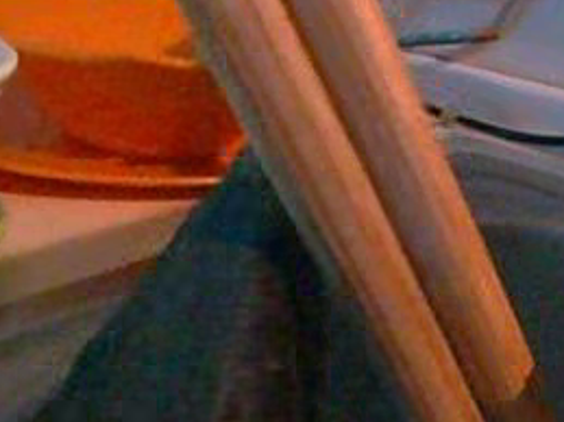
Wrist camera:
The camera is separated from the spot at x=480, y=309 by 8 cm.
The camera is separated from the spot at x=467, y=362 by 8 cm.
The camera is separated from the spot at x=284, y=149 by 7 cm.
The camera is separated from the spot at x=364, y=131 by 7 cm.
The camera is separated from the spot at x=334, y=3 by 7 cm.
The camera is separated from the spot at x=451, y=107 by 55 cm.
